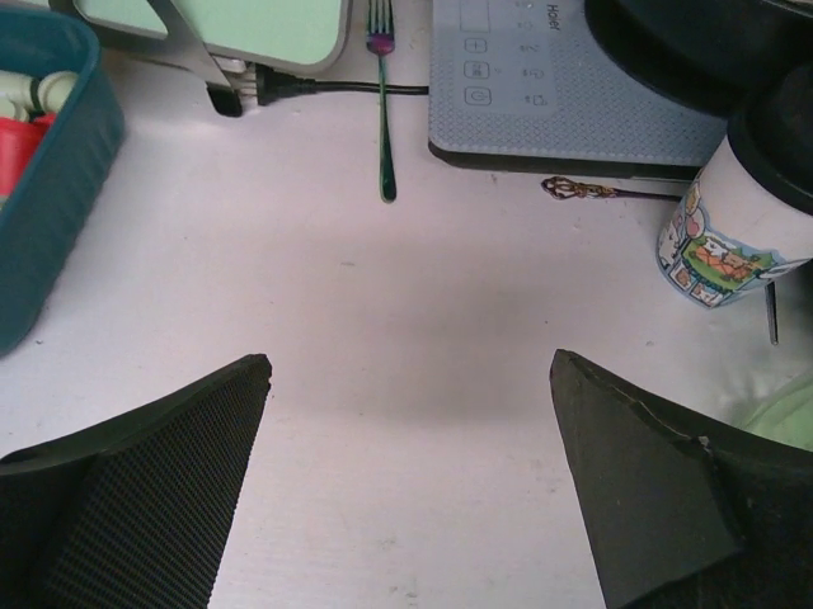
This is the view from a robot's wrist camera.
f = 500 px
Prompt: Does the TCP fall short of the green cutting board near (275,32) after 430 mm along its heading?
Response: no

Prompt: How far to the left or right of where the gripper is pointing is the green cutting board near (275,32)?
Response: left 83 mm

